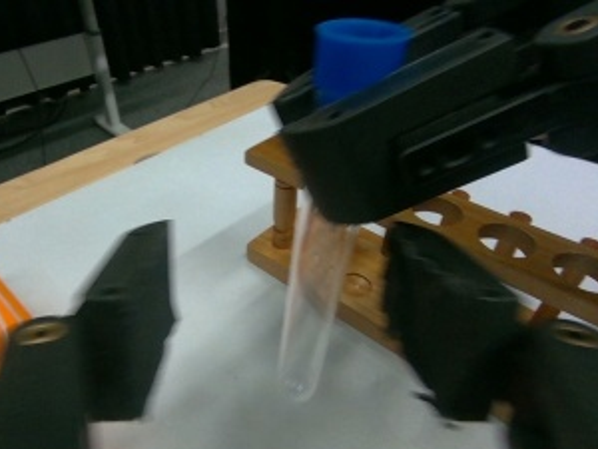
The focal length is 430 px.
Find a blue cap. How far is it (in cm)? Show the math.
Position in the image: (361, 44)
Edges: (315, 61), (403, 61)
Size in pixels = 403 - 315 = 88 px
True size: about 1.6 cm
Depth = focal length * true size / size in pixels = 430 * 1.6 / 88 = 7.8 cm
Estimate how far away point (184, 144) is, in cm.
43.1
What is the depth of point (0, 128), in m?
1.877
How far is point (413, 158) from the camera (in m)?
0.075
